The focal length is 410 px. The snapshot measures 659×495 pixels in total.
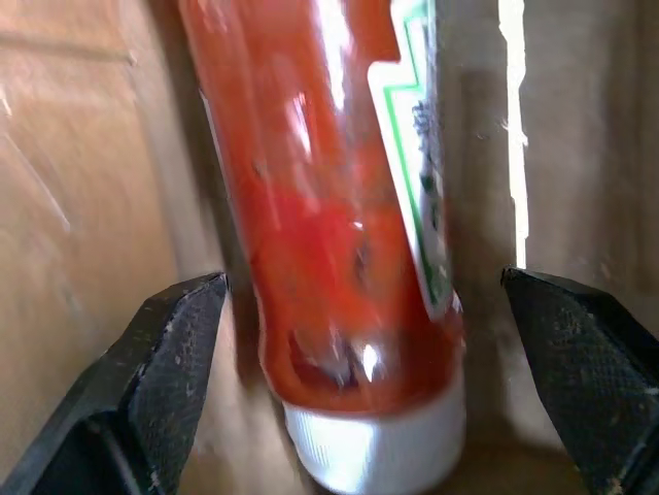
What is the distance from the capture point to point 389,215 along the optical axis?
7.4 cm

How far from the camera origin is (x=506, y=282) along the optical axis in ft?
0.320

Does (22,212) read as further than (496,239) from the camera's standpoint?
No

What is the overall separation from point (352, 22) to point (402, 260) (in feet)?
0.138

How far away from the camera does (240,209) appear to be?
0.087m

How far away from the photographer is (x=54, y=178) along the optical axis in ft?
0.281

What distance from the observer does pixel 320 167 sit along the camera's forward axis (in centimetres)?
7.2

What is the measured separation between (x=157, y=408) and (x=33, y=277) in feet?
0.135

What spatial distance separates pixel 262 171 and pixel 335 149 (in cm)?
1.7

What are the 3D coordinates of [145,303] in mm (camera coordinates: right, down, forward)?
(-33, 10, 77)

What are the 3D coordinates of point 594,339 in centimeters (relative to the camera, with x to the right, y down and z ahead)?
(4.7, 1.6, 7.0)

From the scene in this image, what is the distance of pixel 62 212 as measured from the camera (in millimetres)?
87

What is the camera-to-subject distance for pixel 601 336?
0.224 ft

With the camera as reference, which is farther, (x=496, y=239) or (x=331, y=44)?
(x=496, y=239)

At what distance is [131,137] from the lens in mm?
98

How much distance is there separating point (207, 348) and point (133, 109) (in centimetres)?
6.0

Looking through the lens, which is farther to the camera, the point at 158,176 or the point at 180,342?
the point at 158,176

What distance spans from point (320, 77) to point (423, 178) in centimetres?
2.6

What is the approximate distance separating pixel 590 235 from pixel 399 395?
0.071 meters

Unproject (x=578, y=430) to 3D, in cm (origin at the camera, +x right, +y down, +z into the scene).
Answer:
(4.6, 3.3, 7.3)

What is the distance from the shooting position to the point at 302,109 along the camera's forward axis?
71mm
